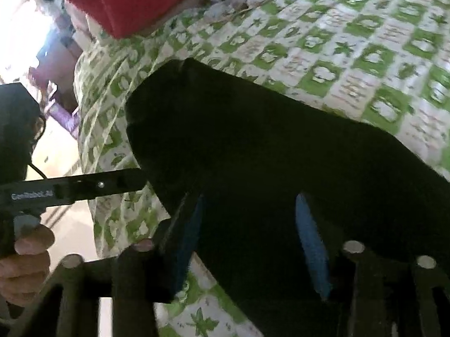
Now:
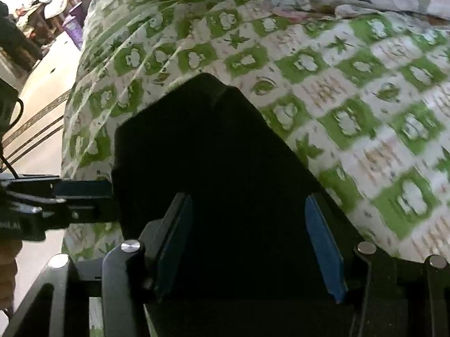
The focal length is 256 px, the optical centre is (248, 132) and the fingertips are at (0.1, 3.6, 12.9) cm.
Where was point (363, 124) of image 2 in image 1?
[279, 53]
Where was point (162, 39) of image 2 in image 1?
[141, 65]
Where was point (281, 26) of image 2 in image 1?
[217, 28]
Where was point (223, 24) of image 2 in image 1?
[180, 40]
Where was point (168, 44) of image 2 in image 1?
[146, 66]
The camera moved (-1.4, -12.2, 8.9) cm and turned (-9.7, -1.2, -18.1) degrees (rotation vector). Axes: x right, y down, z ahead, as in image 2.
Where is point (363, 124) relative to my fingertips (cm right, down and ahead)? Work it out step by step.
In image 1: (279, 53)
Lens distortion: small
Corrected for the turn = (279, 53) rotated by (9.7, 1.2, 18.1) degrees = (318, 19)
Shift in y = 19 - 124 = -105 px
Pixels from centre = 19 - 132 = -113 px
Depth = (focal length * move down - pixels from centre * move ahead) / shift = (256 * (-12.2) - (-113) * 8.9) / (-105) = (-3123.2 - (-1005.7)) / (-105) = -2117.5 / (-105) = 20.2 cm
Right of the camera ~ 9.7 cm
Down from the camera ~ -0.6 cm
Offset = (right, down, depth) - fingertips = (9.7, -0.6, 20.2) - (0.1, 3.6, 12.9) = (9.6, -4.2, 7.3) cm
Between the fingers? no
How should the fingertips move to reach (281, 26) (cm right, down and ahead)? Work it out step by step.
In image 1: (217, 28)
Lens distortion: too large to triangulate
Depth ~ 27.4 cm
Right of the camera ~ 3.7 cm
Down from the camera ~ -12.1 cm
Offset = (right, down, depth) - fingertips = (3.7, -12.1, 27.4) - (0.1, 3.6, 12.9) = (3.6, -15.7, 14.5) cm
Between the fingers? no
